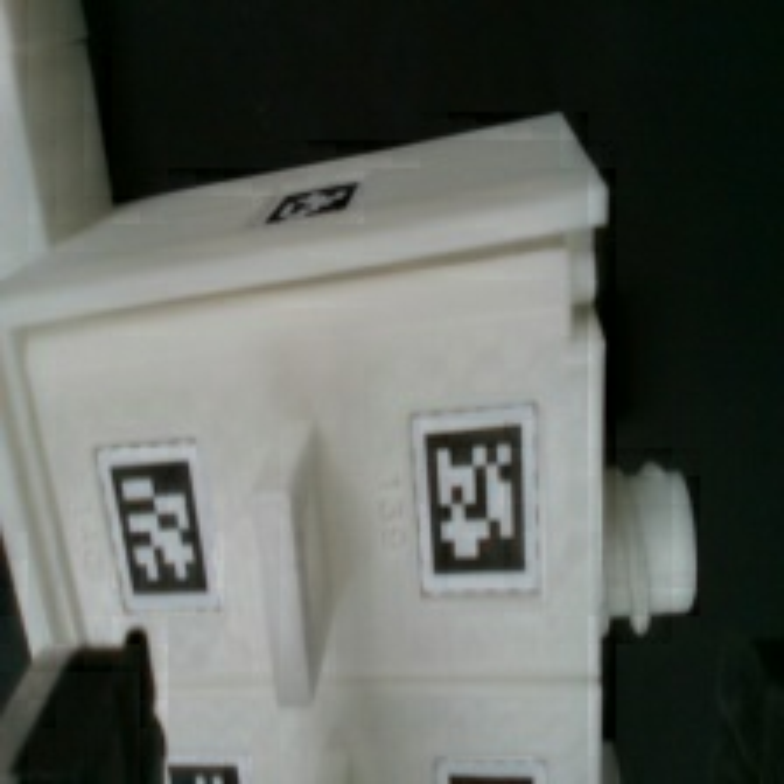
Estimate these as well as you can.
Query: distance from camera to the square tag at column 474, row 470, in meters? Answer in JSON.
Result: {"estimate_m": 0.11}
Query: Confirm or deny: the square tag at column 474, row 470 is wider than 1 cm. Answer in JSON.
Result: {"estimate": true}
